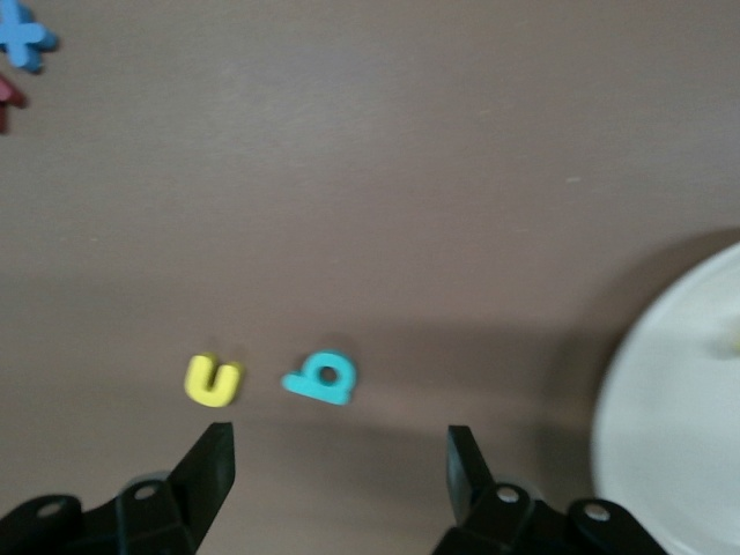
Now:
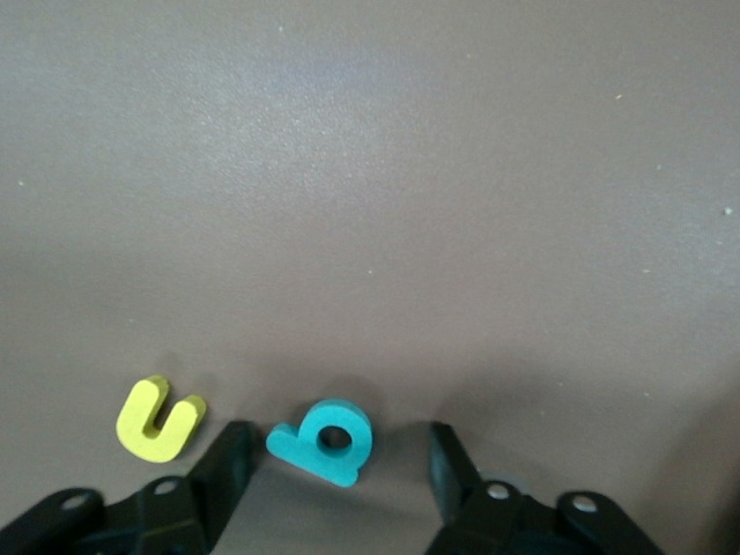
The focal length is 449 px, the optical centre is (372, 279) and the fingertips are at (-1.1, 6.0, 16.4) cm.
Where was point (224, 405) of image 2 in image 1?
[254, 363]
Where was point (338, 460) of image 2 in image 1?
[332, 388]
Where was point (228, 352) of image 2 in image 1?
[250, 329]
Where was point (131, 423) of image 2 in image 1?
[193, 384]
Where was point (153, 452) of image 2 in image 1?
[214, 401]
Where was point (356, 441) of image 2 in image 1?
[344, 374]
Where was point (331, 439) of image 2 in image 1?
[326, 374]
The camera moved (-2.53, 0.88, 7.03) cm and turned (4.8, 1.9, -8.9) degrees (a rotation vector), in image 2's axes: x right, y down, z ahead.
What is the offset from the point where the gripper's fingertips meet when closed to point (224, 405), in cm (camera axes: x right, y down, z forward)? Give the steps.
In image 1: (254, 363)
Lens distortion: small
With the camera's turn undone = (254, 363) rotated by (-4.8, -1.9, 8.9) degrees = (221, 382)
Shift in y = 382 − 405 = -23 px
Pixels from centre = 382 − 279 = 103 px
Depth = (focal length × move down − pixels from centre × move ahead) ÷ shift = (449 × 0.88 − 103 × 7.03) ÷ (-23) = (395.12 − 724.09) ÷ (-23) = -328.97 ÷ (-23) = 14.3 cm
Right of the camera = (x − centre x) × depth ÷ focal length = (224 − 372) × 14.3 ÷ 449 = -4.7 cm
Down from the camera = (y − centre y) × depth ÷ focal length = (405 − 279) × 14.3 ÷ 449 = 4.0 cm
Offset = (right, down, depth) − fingertips = (-4.7, 4.0, 14.3) − (-1.1, 6.0, 16.4) = (-3.6, -2.0, -2.1) cm
Would closing now pinch that exact spot? no
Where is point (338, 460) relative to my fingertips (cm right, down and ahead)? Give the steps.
In image 1: (332, 388)
Lens distortion: small
With the camera's turn undone = (332, 388) rotated by (-4.8, -1.9, 8.9) degrees = (296, 420)
Shift in x = 296 − 338 = -42 px
Pixels from centre = 296 − 372 = -76 px
Depth = (focal length × move right − pixels from centre × move ahead) ÷ shift = (449 × (-2.53) − (-76) × 7.03) ÷ (-42) = (-1135.97 − (-534.28)) ÷ (-42) = -601.69 ÷ (-42) = 14.3 cm
Right of the camera = (x − centre x) × depth ÷ focal length = (338 − 372) × 14.3 ÷ 449 = -1.1 cm
Down from the camera = (y − centre y) × depth ÷ focal length = (460 − 279) × 14.3 ÷ 449 = 5.8 cm
Offset = (right, down, depth) − fingertips = (-1.1, 5.8, 14.3) − (-1.1, 6.0, 16.4) = (0.0, -0.2, -2.1) cm
Would closing now pinch that exact spot? yes
